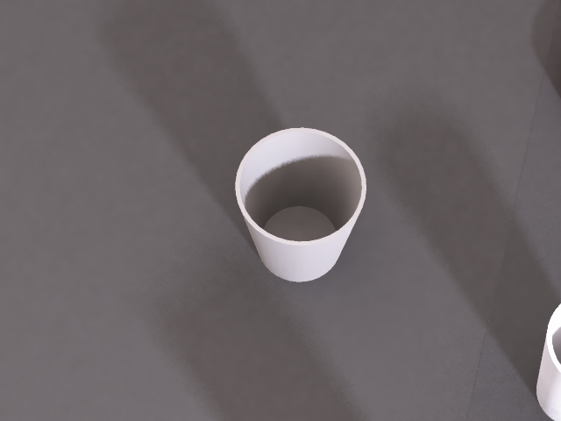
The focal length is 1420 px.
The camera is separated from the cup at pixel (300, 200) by one thousand forty-two millimetres.
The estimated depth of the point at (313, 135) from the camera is nine hundred seventy-four millimetres.
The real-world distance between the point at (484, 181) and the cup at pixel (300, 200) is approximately one hundred forty millimetres.
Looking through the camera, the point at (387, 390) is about nine hundred ninety-three millimetres away.
